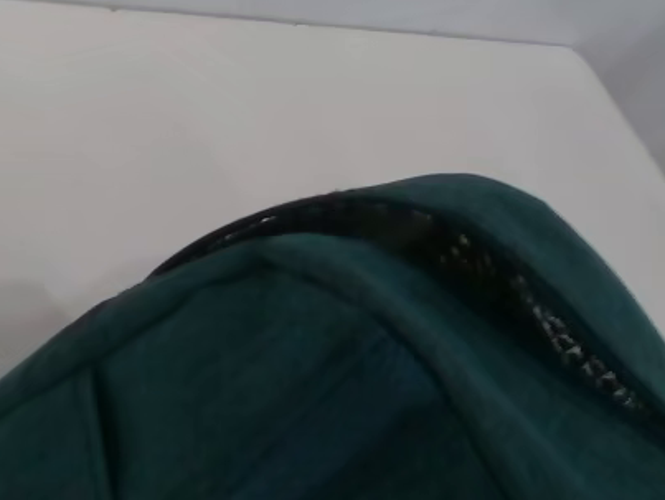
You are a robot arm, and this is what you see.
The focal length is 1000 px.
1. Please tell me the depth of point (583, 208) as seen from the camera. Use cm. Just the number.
71.3
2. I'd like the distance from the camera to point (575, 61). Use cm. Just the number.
84.6
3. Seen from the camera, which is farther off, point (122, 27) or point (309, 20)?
point (309, 20)
